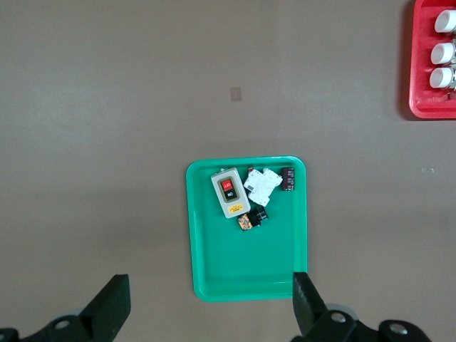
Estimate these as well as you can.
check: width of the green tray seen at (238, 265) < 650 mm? yep
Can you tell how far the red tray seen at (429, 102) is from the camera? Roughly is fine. 610 mm
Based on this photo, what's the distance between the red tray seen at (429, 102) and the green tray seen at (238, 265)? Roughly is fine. 570 mm
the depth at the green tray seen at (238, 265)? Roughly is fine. 655 mm
